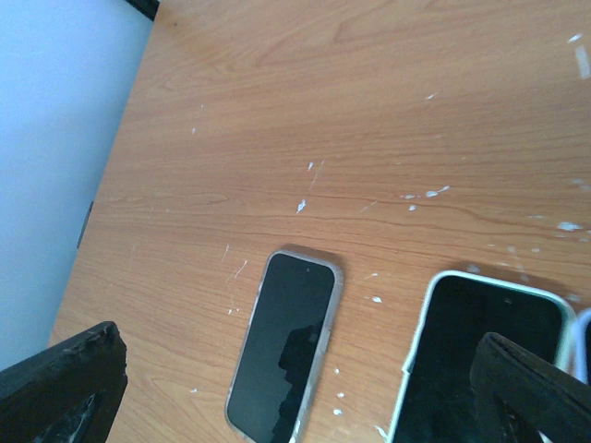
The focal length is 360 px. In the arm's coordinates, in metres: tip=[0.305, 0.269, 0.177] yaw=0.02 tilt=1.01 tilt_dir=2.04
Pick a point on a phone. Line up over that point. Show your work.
Phone: at (286, 341)
Where the gripper would land: (450, 353)
Error right in the picture: about -0.124 m
Error up in the picture: about 0.012 m
Picture right, in the arm's axes = (cos(yaw), sin(yaw)) = (cos(0.02), sin(0.02)) = (1.000, 0.020)
Picture up, in the arm's axes = (-sin(yaw), cos(yaw)) = (-0.020, 1.000)
Move = error right * picture right + error up * picture up = -0.124 * (1.000, 0.020) + 0.012 * (-0.020, 1.000) = (-0.124, 0.010) m
New position = tip + move = (0.305, 0.269) + (-0.124, 0.010) = (0.181, 0.279) m
Length of the move = sqrt((-0.124)^2 + 0.010^2) = 0.124 m
Lined up before moving (within 0.02 m)? 0.124 >= 0.02, so no
